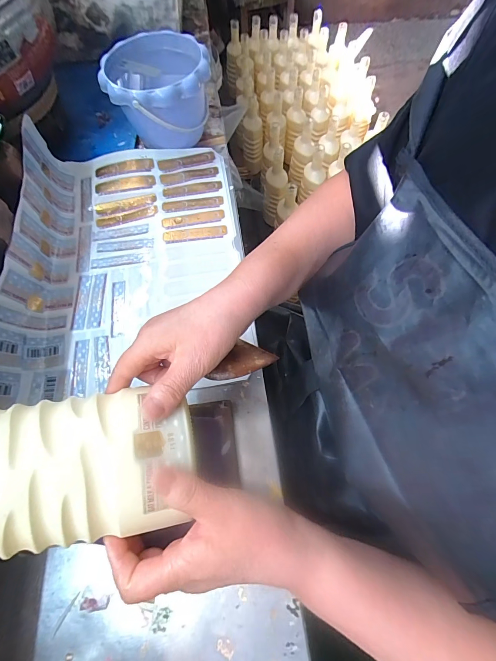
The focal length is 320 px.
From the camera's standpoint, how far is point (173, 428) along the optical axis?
0.239 meters

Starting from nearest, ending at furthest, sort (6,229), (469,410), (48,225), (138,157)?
(469,410) → (6,229) → (48,225) → (138,157)

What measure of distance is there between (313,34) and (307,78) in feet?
0.943

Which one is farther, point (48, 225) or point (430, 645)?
point (48, 225)

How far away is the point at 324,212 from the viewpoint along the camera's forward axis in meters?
0.314

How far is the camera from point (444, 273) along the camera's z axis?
0.185 meters

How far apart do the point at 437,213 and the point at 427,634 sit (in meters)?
0.268

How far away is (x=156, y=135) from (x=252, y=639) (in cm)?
62.2

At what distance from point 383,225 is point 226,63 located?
4.947 ft

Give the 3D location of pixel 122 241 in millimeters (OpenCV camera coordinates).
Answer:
(-181, -130, 466)

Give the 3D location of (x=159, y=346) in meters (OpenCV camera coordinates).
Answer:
(-0.071, 0.013, 0.255)

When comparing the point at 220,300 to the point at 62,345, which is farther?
the point at 62,345

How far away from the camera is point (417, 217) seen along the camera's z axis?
0.657 ft

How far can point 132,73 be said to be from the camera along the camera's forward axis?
49.2 centimetres

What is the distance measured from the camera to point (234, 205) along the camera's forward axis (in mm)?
490

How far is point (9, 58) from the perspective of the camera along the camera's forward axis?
381 millimetres

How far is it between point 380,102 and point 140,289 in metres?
1.614

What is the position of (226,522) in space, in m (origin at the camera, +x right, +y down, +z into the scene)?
(-0.015, 0.129, 0.216)

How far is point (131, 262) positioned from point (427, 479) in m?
0.417

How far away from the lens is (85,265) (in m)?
0.453

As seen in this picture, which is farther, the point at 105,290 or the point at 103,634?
the point at 105,290

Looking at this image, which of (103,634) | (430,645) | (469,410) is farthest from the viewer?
(103,634)

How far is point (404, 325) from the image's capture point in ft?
0.662
